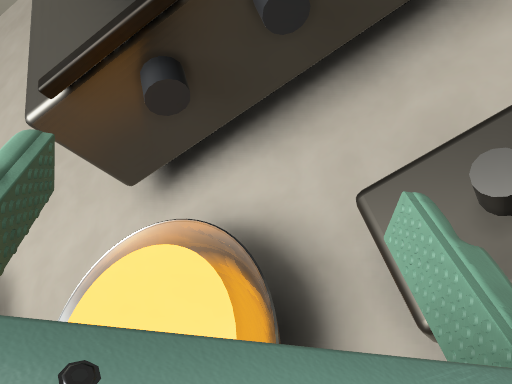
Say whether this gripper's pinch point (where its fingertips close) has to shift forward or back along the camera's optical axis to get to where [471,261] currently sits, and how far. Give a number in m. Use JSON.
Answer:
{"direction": "back", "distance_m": 0.030}

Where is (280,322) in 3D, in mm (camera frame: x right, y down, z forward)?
(19, 102, 365)

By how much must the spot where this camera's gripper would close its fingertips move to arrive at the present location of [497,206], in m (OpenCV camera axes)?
(0.130, 0.008, 0.086)

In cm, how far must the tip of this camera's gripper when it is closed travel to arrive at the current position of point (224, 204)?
29.9

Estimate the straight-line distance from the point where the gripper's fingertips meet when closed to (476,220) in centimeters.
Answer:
16.2

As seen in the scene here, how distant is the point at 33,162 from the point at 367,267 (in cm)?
27.3

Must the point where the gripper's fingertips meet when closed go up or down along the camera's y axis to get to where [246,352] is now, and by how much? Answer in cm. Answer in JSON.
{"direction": "down", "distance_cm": 2.3}

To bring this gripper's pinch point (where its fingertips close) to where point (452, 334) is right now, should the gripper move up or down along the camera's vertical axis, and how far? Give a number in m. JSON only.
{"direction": "down", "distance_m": 0.037}

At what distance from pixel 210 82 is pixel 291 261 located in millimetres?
168

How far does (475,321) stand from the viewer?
0.359 feet

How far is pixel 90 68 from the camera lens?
355mm

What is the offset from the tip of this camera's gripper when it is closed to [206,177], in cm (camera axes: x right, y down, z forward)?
(-4.3, -1.4, 32.7)

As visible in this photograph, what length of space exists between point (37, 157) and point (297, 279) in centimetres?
27.6

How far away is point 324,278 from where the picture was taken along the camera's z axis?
1.189 ft

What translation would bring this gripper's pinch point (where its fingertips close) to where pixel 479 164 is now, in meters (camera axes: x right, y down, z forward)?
(0.122, -0.014, 0.088)

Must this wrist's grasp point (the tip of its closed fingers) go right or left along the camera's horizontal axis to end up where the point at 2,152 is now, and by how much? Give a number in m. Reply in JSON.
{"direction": "left", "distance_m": 0.059}

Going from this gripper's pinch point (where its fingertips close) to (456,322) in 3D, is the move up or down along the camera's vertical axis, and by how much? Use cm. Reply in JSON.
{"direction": "down", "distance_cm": 3.3}

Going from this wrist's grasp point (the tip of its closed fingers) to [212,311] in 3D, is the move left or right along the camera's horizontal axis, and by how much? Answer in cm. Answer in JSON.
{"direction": "left", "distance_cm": 2.3}

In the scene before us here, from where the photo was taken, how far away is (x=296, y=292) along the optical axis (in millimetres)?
370

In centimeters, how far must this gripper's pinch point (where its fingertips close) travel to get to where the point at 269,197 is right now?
27.4
